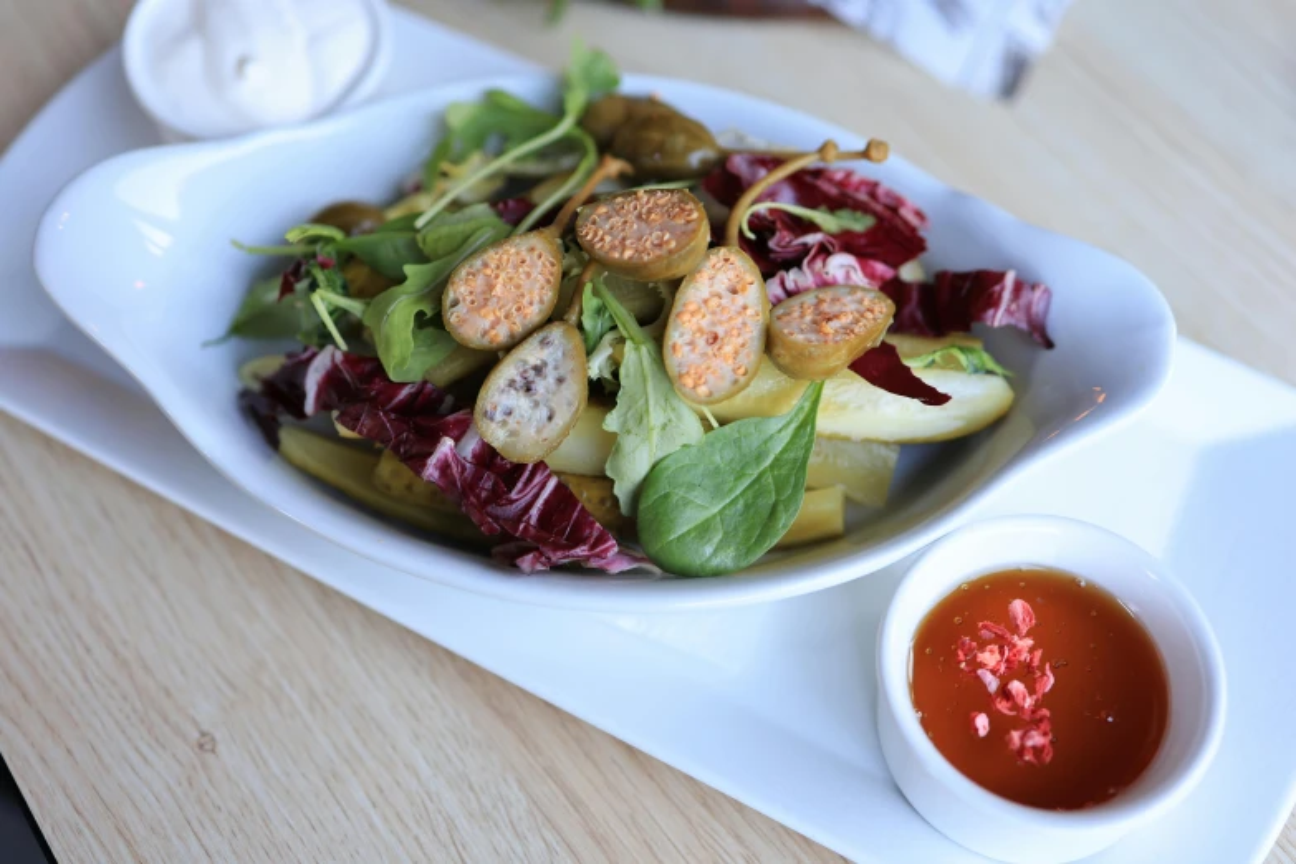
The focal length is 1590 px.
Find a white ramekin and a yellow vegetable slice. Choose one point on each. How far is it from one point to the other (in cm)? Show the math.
White ramekin: pixel (1142, 600), depth ~ 31.0 cm
Yellow vegetable slice: pixel (878, 406), depth ~ 32.2 cm
Gap in the image plane ~ 6.3 cm
Depth gap = 32.2 - 31.0 = 1.2 cm
Straight-line distance = sqrt(gap in the image plane**2 + depth gap**2) = sqrt(6.3**2 + 1.2**2) = 6.4 cm
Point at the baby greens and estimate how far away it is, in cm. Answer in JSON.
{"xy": [643, 409], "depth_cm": 30.7}
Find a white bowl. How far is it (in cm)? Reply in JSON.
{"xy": [275, 182], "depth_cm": 36.0}
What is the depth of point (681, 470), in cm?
30.7
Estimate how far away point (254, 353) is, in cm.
36.1
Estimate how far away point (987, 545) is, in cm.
31.4
